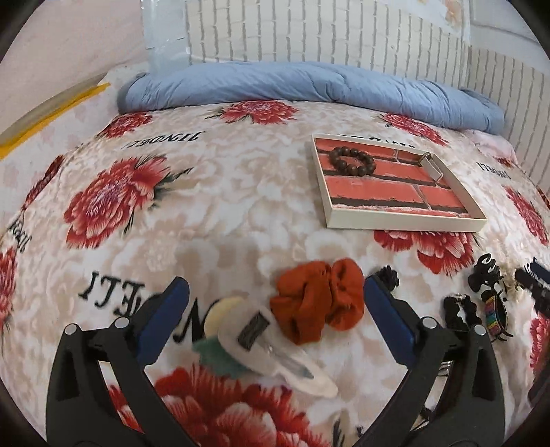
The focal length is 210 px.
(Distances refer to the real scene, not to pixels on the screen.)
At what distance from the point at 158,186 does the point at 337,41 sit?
1186mm

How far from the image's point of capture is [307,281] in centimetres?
18.2

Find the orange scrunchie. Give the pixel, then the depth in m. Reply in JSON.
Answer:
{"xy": [318, 304], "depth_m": 0.159}

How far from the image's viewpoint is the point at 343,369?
151 mm

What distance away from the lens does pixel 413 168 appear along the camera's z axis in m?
0.403

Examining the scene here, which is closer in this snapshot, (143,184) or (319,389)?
(319,389)

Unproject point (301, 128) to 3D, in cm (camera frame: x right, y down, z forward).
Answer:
(7.0, -24.0, 52.3)

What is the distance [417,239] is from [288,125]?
0.430 meters

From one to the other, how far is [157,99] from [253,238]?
2.758 feet

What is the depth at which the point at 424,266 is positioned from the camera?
0.751ft

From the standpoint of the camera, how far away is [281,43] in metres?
0.869

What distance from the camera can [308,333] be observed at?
152 mm

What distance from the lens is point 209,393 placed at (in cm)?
13.0

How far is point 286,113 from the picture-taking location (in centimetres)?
62.0

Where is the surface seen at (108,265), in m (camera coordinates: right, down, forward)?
(-0.229, 0.064, 0.220)

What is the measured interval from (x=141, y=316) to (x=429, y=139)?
804 mm

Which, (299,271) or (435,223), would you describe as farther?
(435,223)

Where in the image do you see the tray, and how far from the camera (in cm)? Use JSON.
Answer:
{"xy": [406, 225], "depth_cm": 26.0}

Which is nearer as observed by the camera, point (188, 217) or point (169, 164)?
point (188, 217)
